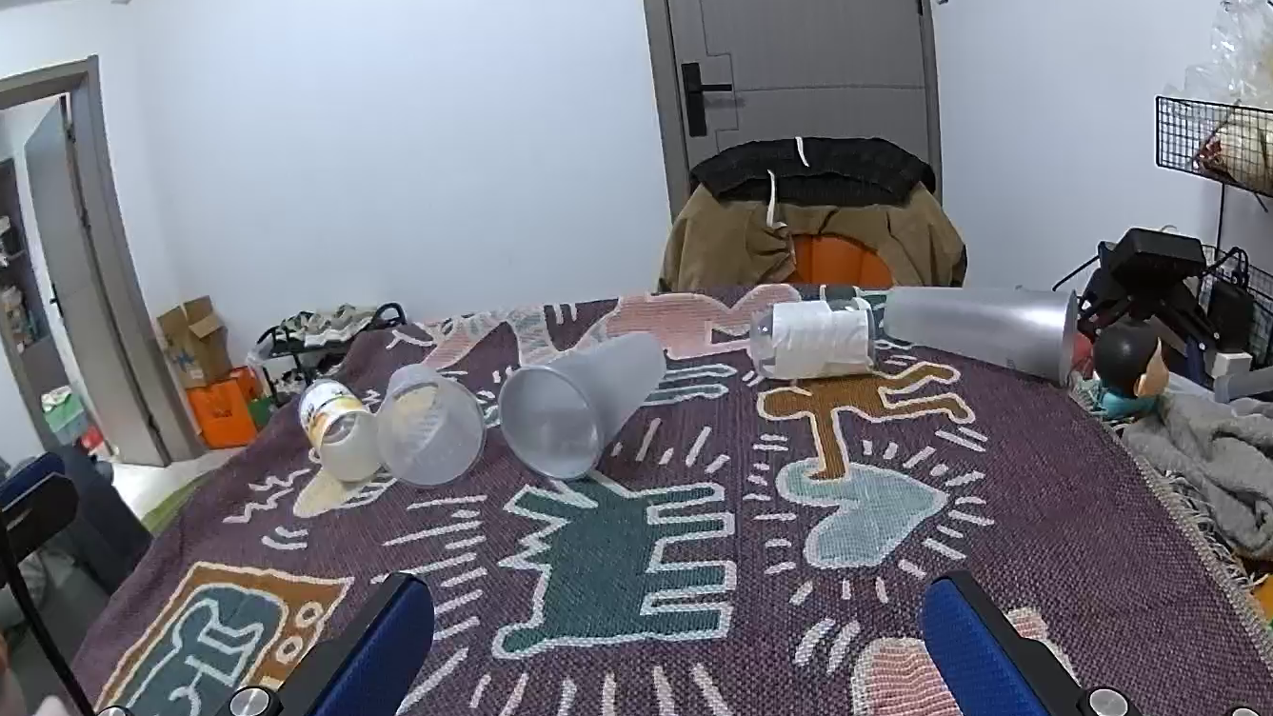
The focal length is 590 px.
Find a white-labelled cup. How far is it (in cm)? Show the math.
Position in the image: (815, 338)
Endpoints: (750, 346), (874, 333)
Size in pixels = √((874 - 750)² + (346 - 333)²) = 125 px
Real size ≈ 10.6 cm
Distance = focal length · real size / size in pixels = 590 · 10.6 / 125 = 50.0 cm
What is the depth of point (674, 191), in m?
1.753
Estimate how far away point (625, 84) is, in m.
1.592
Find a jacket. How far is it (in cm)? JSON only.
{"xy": [810, 212], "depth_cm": 110.3}
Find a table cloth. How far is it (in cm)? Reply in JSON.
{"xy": [667, 612], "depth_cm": 29.5}
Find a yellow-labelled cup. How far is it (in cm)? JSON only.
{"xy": [339, 436], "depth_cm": 42.2}
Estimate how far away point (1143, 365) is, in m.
0.333
